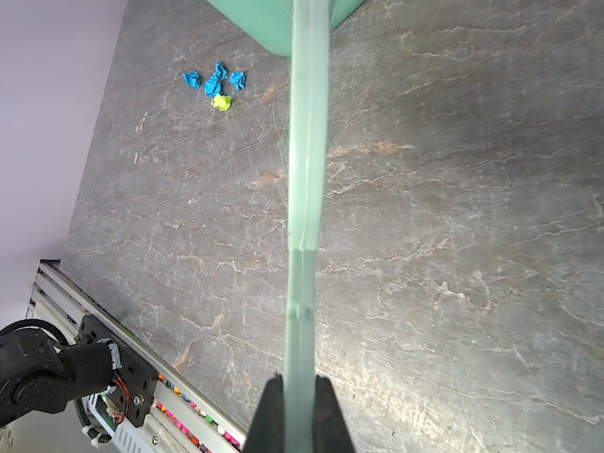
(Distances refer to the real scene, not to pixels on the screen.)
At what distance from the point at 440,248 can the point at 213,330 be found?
0.875ft

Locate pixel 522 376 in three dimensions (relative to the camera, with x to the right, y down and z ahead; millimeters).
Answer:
(152, 96, 235)

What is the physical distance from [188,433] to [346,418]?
0.716 ft

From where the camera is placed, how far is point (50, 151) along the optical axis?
61.4 cm

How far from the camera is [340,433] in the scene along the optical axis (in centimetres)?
7.5

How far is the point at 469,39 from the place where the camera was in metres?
0.274

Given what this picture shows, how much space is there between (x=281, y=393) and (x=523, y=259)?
8.91 inches

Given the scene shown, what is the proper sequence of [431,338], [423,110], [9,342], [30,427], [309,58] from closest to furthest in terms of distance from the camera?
[309,58], [431,338], [423,110], [9,342], [30,427]

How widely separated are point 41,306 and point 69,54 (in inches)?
17.93

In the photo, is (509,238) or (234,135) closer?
(509,238)

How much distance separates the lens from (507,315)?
0.796 ft

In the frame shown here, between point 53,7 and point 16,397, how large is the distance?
1.949 ft

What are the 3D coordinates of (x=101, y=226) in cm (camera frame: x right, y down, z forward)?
(-34.4, -0.2, 55.7)

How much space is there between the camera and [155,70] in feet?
1.713

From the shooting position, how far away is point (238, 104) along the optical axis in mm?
411

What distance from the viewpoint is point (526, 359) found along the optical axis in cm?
23.5

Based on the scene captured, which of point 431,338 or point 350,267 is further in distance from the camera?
point 350,267

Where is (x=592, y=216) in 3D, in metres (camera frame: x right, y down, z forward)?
(0.194, -0.007, 0.223)

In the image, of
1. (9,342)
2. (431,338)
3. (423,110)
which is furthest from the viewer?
(9,342)

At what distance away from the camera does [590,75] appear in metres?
0.230

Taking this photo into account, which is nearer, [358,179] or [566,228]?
[566,228]

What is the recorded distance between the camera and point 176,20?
1.664ft

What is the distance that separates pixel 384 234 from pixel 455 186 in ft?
0.226
